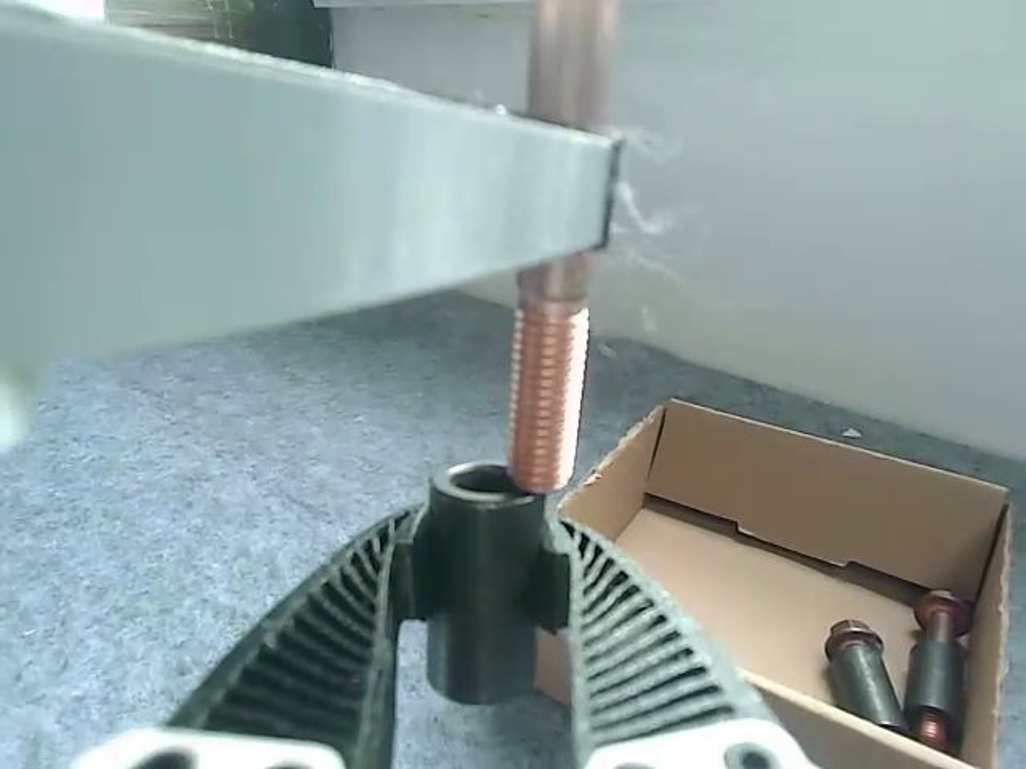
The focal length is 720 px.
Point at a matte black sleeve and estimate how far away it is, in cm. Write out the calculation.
Position in the image: (478, 609)
Endpoints: (480, 463), (480, 704)
Apparent span = 704 − 463 = 241 px
True span ≈ 3.8 cm
Distance from the camera = focal length × true span ÷ apparent span = 720 × 3.8 ÷ 241 = 11.4 cm
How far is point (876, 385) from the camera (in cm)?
46.1
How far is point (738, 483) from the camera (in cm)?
34.7
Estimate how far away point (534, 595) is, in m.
0.111
